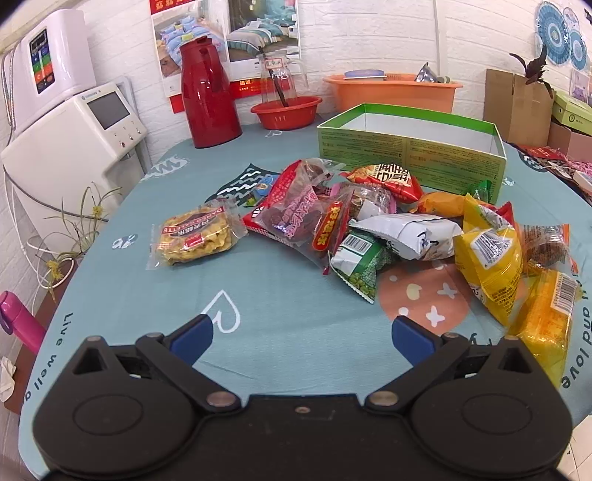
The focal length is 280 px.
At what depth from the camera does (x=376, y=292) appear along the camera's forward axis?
9.07 inches

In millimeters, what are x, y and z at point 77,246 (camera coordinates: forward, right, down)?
(555, -604, -19)

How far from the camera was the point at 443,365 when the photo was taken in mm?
70

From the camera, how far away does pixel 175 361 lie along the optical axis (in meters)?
0.072

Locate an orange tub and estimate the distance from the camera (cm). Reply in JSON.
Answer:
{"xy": [392, 92], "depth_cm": 49.2}

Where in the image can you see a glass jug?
[283,81]

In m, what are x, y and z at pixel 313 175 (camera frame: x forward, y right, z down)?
(0.299, 0.012, -0.087)

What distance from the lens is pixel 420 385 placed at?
0.062m

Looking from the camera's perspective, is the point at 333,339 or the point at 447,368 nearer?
the point at 447,368

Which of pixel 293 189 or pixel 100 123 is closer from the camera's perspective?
pixel 293 189

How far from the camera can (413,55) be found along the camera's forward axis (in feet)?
2.084

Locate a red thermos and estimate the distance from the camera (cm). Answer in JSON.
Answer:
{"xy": [209, 96], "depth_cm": 56.8}

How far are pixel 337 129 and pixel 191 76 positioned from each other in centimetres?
44.0

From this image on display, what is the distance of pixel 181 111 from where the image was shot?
0.683 meters

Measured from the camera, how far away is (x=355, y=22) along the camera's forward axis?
568mm

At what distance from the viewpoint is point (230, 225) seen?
0.985 feet

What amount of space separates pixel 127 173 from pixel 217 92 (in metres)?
0.343

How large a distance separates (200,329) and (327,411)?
8.1 cm

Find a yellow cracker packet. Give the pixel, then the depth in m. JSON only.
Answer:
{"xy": [198, 236], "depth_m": 0.279}

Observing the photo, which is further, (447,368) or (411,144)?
(411,144)

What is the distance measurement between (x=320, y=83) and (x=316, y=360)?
2.497 feet
